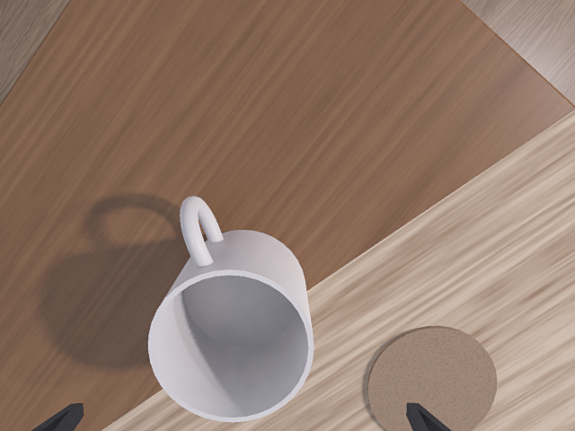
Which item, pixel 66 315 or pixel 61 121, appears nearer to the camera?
pixel 61 121

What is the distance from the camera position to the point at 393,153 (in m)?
0.337

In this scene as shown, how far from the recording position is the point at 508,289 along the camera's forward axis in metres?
0.358

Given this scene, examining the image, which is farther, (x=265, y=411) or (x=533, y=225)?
(x=533, y=225)

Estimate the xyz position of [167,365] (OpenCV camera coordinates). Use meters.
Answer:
(-0.070, 0.087, 0.284)

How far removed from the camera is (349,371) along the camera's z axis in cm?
37.0

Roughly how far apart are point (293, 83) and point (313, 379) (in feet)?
0.716

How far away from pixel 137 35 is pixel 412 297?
26.3 centimetres

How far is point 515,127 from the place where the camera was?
0.334 meters

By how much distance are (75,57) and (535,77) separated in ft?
1.003

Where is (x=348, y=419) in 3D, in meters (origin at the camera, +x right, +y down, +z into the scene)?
(0.047, 0.159, 0.379)

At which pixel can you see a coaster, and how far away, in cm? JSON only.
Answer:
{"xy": [432, 379], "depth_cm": 36.8}

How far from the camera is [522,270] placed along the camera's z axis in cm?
35.5

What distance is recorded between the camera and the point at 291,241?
1.144 ft

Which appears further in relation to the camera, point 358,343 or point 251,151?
point 358,343

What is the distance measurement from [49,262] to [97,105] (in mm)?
118

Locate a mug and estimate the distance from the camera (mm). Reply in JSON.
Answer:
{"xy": [232, 323], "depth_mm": 357}

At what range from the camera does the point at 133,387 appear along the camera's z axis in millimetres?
371

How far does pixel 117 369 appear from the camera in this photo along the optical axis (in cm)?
36.8
